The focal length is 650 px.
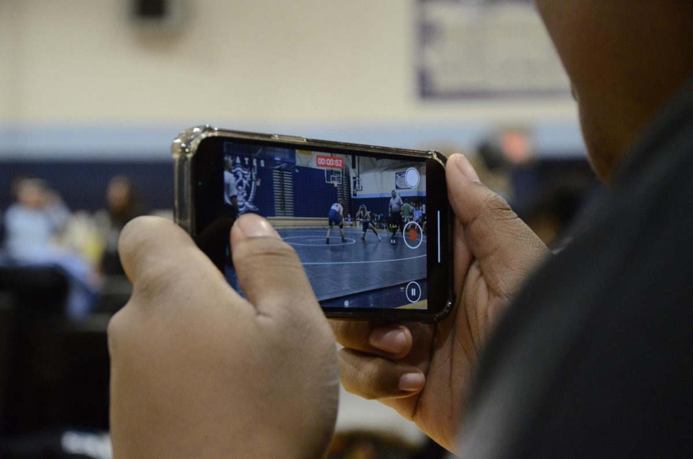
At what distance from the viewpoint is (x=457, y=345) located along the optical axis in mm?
861

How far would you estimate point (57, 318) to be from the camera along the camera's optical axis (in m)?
2.73

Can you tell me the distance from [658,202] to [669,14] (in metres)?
0.18

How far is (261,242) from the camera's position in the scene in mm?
531

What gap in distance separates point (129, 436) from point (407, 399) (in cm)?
46

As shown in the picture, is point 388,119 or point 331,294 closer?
point 331,294

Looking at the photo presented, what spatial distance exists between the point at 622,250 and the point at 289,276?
1.00 feet

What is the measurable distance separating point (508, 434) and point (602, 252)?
0.26ft

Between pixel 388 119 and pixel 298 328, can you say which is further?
pixel 388 119

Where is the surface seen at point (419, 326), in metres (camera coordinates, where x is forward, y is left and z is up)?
(0.88, -0.10, -0.13)

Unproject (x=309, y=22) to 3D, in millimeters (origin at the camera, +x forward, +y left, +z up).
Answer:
(6098, 350, 1943)

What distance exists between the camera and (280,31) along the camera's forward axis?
612 cm

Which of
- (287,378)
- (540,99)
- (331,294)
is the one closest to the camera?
(287,378)

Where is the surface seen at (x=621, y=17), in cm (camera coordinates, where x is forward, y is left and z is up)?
(41, -17, 13)

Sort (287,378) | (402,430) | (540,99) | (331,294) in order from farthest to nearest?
(540,99), (402,430), (331,294), (287,378)

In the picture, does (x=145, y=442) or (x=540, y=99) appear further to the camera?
(x=540, y=99)

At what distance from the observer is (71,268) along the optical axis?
375cm

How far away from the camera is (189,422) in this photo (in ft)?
1.51

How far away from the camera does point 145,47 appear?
244 inches

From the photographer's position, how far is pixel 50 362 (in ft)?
8.77

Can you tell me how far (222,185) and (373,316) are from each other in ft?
0.83

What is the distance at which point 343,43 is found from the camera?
609 cm

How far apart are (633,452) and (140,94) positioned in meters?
6.52
